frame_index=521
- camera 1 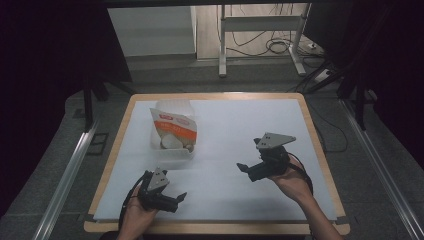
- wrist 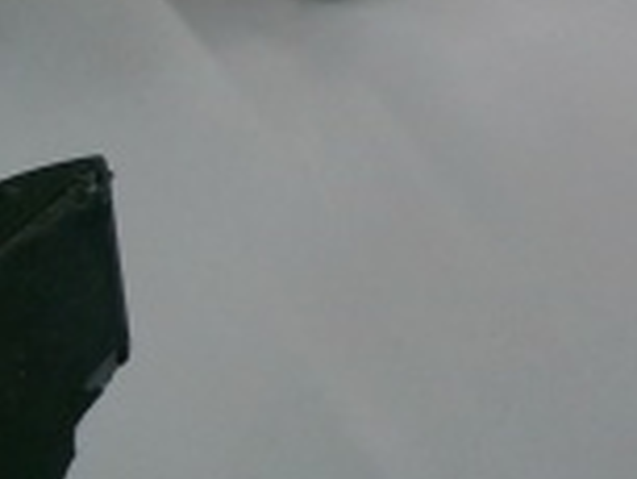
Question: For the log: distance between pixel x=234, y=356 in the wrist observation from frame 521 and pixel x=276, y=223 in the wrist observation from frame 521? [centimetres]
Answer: 4.1

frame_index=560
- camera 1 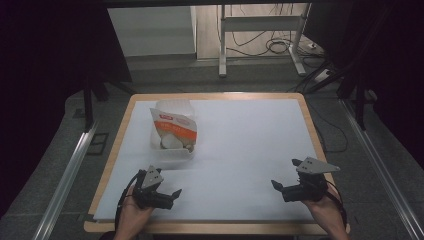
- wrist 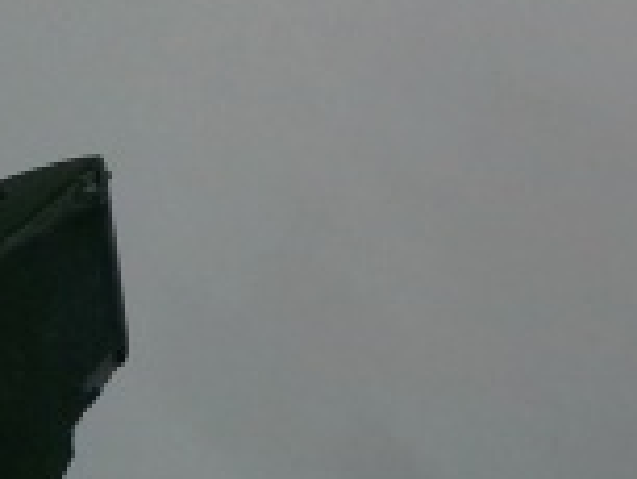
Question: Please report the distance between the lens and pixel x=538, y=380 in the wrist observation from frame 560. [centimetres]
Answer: 19.1

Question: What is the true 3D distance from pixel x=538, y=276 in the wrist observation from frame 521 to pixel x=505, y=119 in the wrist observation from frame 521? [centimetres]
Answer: 5.7

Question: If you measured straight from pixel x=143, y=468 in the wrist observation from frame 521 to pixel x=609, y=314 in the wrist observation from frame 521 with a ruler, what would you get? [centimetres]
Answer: 12.5

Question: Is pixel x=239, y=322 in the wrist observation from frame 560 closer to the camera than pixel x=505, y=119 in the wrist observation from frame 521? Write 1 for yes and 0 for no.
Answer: 1

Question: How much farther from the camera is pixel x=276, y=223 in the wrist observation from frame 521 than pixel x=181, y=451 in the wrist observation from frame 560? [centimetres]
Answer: 7.4

